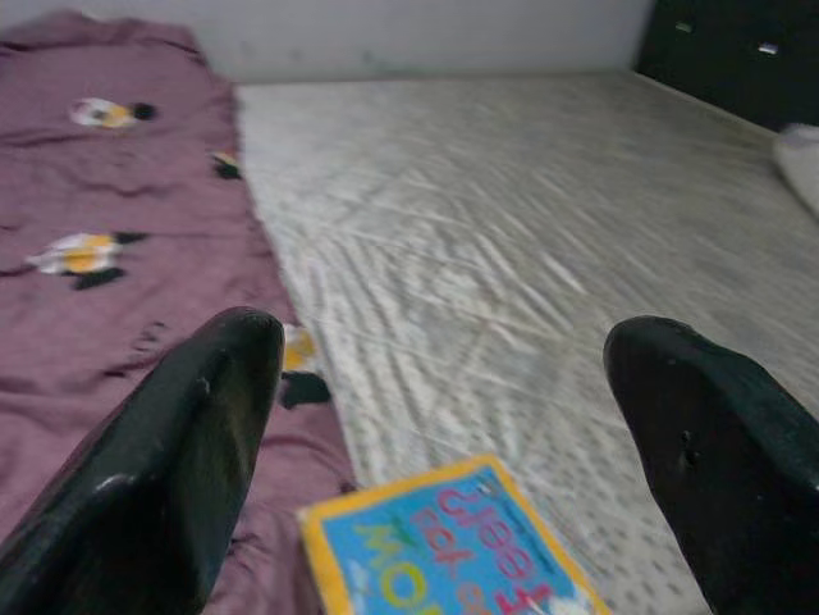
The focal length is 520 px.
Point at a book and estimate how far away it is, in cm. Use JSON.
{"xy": [448, 541], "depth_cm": 38.2}
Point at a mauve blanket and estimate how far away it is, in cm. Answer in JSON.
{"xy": [129, 242], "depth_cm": 64.6}
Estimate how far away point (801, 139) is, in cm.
93.0
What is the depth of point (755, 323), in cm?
63.8
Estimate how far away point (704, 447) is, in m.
0.072
